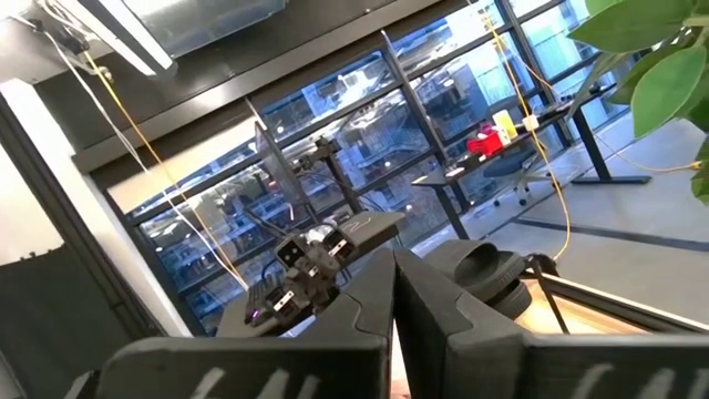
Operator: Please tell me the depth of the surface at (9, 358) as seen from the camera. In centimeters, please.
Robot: Roughly 234.9 cm
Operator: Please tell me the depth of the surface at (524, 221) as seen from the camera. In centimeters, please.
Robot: Roughly 345.7 cm
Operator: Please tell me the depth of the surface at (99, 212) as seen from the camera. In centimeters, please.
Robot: Roughly 316.8 cm
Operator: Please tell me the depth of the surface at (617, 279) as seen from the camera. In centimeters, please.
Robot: Roughly 199.7 cm
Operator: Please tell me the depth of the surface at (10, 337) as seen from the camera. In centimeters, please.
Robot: Roughly 239.9 cm
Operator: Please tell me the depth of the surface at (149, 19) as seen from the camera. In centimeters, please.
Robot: Roughly 251.3 cm
